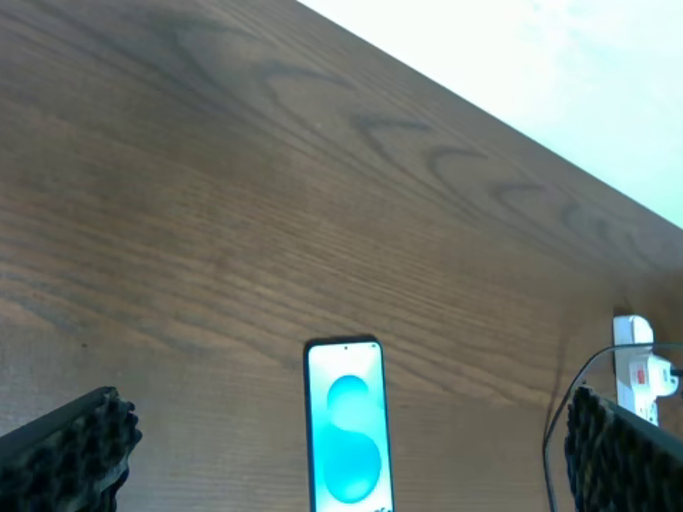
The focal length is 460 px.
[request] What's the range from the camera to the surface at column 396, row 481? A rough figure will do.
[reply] The surface at column 396, row 481 lies at roughly 40 centimetres from the camera.
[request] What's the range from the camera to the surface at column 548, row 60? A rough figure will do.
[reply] The surface at column 548, row 60 lies at roughly 49 centimetres from the camera.
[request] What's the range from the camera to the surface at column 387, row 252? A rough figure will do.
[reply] The surface at column 387, row 252 lies at roughly 45 centimetres from the camera.
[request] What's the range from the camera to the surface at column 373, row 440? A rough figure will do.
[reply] The surface at column 373, row 440 lies at roughly 39 centimetres from the camera.
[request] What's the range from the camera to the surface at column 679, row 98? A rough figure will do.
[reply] The surface at column 679, row 98 lies at roughly 52 centimetres from the camera.
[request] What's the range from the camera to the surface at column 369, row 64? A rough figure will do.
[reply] The surface at column 369, row 64 lies at roughly 49 centimetres from the camera.
